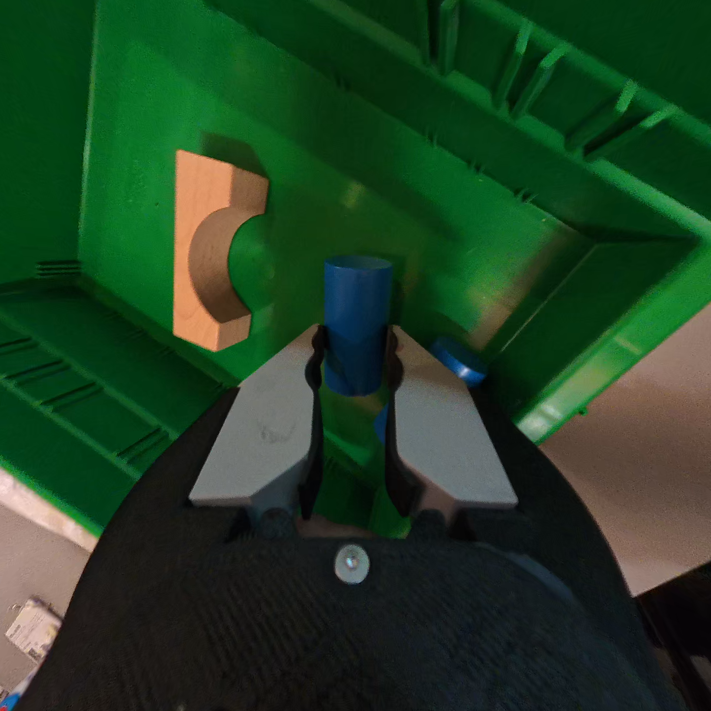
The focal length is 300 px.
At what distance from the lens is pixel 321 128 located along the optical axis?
0.139 m

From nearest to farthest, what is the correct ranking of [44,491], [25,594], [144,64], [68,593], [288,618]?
[288,618] < [44,491] < [144,64] < [68,593] < [25,594]

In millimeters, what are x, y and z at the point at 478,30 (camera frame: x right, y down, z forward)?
(27, -71, 65)

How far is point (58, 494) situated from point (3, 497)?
16.58 inches

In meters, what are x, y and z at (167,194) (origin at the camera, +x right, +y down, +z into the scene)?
(-0.109, -0.093, 0.173)

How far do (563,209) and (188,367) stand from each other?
0.226 m

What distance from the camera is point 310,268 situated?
16.4 cm

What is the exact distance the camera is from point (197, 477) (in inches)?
2.64

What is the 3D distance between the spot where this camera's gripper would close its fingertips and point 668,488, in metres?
0.184

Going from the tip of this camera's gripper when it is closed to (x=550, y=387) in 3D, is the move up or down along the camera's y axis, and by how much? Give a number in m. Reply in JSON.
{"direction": "down", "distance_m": 0.026}

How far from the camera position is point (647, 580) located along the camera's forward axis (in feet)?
0.577

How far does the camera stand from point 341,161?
5.59 inches

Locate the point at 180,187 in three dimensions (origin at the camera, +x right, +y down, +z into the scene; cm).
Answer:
(-8.0, -7.7, 13.6)

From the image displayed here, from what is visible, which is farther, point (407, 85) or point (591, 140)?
point (407, 85)

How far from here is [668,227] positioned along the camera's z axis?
8.7 centimetres

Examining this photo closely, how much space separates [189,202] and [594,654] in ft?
0.603

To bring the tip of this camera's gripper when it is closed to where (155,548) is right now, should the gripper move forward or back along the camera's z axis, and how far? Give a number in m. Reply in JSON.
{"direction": "back", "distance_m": 0.098}

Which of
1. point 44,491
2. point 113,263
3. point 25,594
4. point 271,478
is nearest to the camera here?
point 271,478

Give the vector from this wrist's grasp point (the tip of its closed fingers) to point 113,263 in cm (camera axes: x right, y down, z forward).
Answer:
(-16.2, -4.8, 4.8)

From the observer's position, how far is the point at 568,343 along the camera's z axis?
11.0cm

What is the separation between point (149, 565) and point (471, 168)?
16.4 centimetres

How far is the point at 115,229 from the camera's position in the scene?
19.1 centimetres

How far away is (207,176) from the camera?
13.1cm

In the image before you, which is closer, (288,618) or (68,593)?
(288,618)

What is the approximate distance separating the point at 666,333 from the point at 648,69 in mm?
73

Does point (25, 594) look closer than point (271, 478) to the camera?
No
